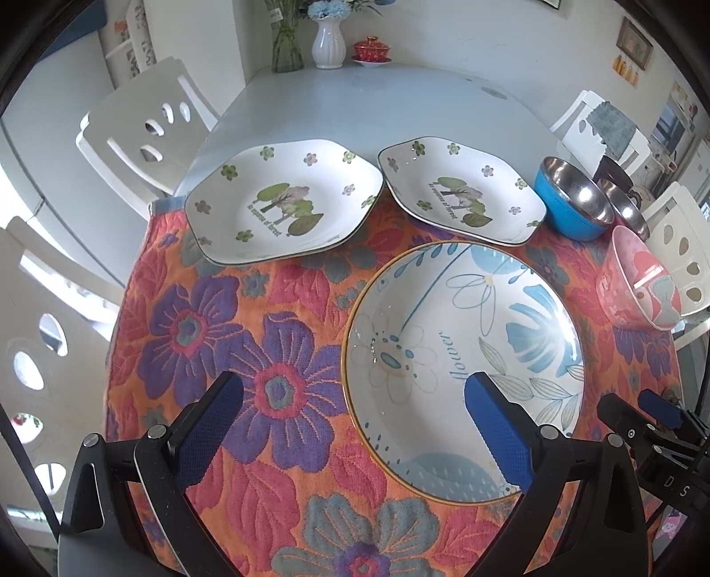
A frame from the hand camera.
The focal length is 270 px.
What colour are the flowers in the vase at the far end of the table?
Light blue
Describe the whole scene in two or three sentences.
A dining table is partly covered by a bright floral cloth, with patterned plates and several bowls set out on it. White chairs with cut-out holes stand around the table, and a vase of flowers sits at the far end. The dark jaws of a gripper reach in from the bottom of the view.
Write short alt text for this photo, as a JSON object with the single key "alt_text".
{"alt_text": "A gripper above a dining table set with patterned plates and bowls on a floral cloth"}
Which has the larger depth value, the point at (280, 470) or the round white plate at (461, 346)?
The round white plate at (461, 346).
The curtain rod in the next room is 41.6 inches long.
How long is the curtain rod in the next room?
41.6 inches
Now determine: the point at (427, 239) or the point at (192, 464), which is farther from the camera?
The point at (427, 239).
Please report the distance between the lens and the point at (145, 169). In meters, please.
0.309 meters.
